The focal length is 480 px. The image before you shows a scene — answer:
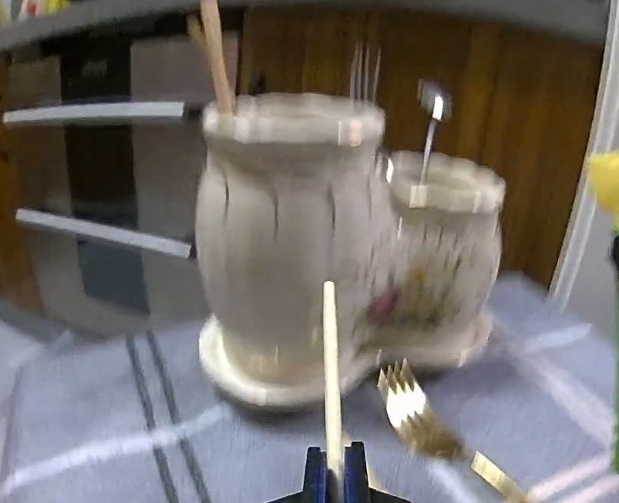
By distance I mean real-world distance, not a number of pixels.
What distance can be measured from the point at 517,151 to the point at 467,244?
0.32 m

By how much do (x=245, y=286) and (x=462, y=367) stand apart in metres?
0.17

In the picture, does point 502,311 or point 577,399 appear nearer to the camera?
point 577,399

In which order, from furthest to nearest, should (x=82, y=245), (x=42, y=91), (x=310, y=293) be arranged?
(x=82, y=245)
(x=42, y=91)
(x=310, y=293)

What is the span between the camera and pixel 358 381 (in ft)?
0.92

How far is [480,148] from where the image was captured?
1.682 feet

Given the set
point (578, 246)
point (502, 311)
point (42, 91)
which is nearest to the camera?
point (502, 311)

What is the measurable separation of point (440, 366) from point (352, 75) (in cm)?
38.5

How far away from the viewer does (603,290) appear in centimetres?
39.1

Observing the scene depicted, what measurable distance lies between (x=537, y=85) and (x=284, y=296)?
412mm

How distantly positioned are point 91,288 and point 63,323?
0.20m

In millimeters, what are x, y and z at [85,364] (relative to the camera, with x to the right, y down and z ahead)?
(-146, 67, 276)

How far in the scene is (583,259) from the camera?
0.40 metres

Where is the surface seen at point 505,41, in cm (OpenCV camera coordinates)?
(20.6, -24.0, 45.6)

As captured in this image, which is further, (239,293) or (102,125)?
(102,125)

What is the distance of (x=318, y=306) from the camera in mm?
216

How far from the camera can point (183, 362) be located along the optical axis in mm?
281

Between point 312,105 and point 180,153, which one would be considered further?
point 180,153

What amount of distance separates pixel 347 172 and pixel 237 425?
143 mm

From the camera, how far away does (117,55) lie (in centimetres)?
68.2

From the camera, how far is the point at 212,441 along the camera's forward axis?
22.7cm

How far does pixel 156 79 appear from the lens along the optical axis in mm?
668

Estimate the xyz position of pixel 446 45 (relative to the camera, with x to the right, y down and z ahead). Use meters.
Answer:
(0.148, -0.239, 0.488)
